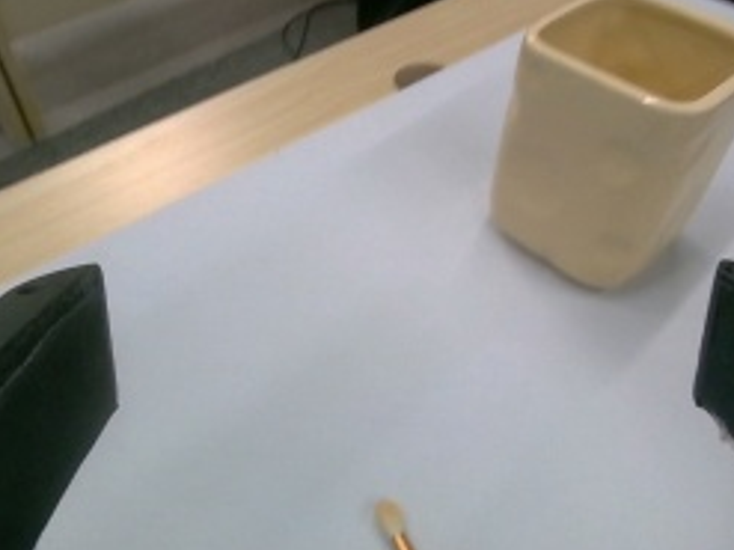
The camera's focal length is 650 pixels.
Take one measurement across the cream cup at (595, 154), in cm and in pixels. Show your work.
Real span: about 12.9 cm
Endpoints: (544, 258), (671, 3)
Apparent span = sqrt((671 - 544)^2 + (258 - 3)^2) = 285 px
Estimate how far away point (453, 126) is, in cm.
40.8
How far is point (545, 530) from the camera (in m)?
0.237
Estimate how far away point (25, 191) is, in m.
0.397
